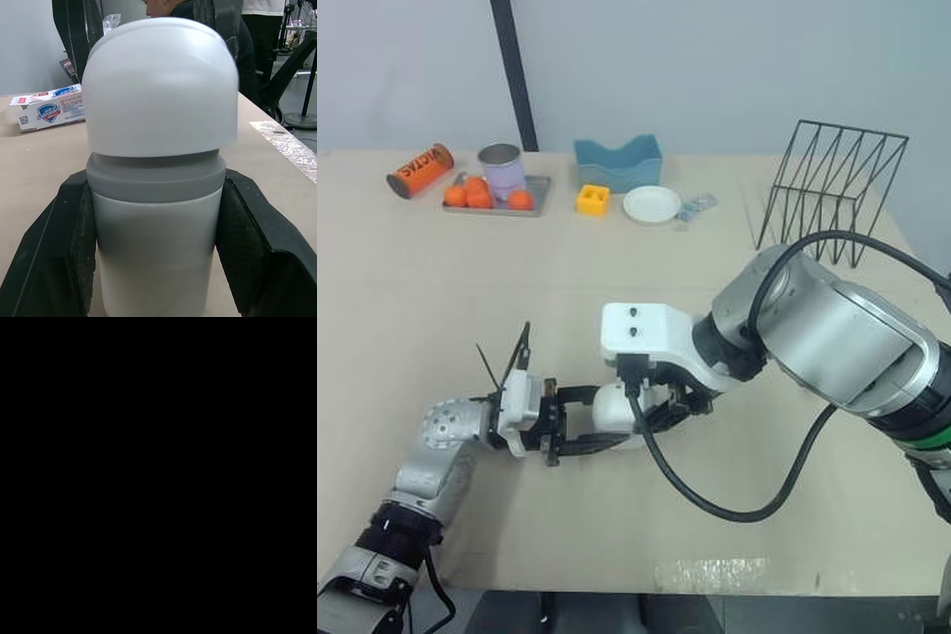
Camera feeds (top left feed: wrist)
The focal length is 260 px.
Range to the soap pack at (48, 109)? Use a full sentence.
The soap pack at (48, 109) lies at roughly 32.5 cm from the camera.
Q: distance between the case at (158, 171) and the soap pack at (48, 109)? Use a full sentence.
The soap pack at (48, 109) lies at a distance from the case at (158, 171) of about 30.1 cm.
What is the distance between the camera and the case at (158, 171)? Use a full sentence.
The distance between the lens and the case at (158, 171) is 6.7 cm.
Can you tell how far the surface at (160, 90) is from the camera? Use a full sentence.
In this image, the depth of the surface at (160, 90) is roughly 6.3 cm.
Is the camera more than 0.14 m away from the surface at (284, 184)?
Yes
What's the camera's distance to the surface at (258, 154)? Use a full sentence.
From the viewpoint of this photo, the surface at (258, 154) is 25.5 cm away.
